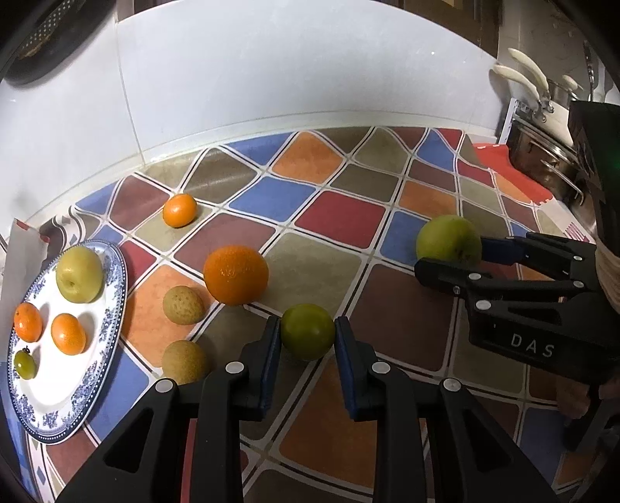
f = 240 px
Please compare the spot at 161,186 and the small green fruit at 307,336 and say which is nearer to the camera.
The small green fruit at 307,336.

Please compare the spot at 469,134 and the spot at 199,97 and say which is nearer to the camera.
The spot at 199,97.

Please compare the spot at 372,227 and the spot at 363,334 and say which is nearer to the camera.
The spot at 363,334.

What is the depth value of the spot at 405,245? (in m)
0.188 m.

